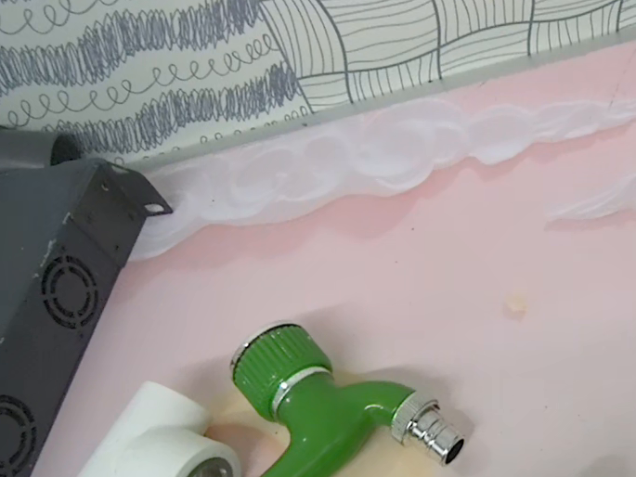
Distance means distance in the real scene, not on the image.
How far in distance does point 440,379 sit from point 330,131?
0.212m

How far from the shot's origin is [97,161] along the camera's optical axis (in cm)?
43.9

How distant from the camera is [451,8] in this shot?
439 mm

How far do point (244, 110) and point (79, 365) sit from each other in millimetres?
200

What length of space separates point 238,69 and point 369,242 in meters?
0.173

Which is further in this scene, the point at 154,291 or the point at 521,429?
the point at 154,291

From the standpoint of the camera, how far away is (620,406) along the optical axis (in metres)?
0.246

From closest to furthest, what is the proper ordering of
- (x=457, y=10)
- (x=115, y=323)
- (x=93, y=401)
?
(x=93, y=401) → (x=115, y=323) → (x=457, y=10)

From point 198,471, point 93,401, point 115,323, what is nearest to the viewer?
point 198,471

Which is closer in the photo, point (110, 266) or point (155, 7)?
point (110, 266)

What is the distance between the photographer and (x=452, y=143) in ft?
1.312

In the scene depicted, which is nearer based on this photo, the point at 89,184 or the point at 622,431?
the point at 622,431

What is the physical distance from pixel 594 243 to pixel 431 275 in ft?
0.295

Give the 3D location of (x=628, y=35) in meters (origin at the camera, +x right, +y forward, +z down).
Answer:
(0.223, 0.425, -0.142)

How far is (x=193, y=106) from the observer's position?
1.666ft

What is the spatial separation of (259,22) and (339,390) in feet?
0.860

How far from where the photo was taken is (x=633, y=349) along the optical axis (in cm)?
26.0

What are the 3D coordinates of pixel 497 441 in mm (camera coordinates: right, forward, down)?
(77, 262, 83)

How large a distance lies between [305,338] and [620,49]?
27.9cm

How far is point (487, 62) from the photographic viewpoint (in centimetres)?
46.3

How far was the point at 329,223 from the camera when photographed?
1.301ft

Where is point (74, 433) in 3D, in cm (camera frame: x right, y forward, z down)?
(-11.4, 36.8, 9.4)

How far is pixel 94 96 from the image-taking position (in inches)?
19.94
